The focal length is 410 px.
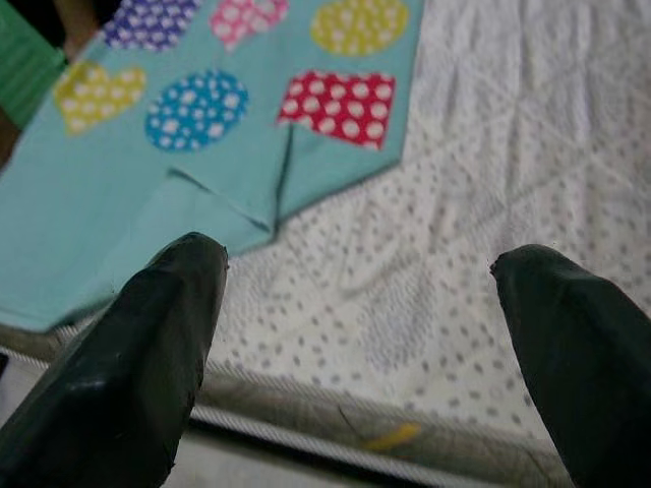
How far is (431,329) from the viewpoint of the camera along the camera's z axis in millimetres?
360

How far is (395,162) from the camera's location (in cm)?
44.4

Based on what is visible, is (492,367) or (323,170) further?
(323,170)

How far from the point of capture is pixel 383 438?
33.8cm

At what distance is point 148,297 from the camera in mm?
68

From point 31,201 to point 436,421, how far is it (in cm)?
49.9

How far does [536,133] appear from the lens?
1.439 feet

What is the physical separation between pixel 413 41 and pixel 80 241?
1.513ft

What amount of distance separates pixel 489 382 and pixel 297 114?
34.9cm

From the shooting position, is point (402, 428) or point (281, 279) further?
point (281, 279)

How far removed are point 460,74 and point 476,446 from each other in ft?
1.308

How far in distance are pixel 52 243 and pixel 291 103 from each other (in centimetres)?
31.2

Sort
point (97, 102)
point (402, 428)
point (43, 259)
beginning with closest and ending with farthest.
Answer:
point (402, 428)
point (43, 259)
point (97, 102)

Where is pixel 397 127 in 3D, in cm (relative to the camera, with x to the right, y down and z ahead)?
(8.1, -12.8, 46.6)

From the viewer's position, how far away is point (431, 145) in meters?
0.451

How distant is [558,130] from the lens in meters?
0.436

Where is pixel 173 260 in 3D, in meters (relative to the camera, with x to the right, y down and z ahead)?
(-0.029, 0.004, 0.081)

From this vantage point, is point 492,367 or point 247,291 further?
point 247,291

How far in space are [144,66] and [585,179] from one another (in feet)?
1.849

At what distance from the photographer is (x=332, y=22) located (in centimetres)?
56.6

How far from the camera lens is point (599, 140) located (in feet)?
1.387

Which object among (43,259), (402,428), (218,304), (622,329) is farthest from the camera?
(43,259)

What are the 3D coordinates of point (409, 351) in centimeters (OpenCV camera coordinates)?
(7.2, 9.3, 35.4)
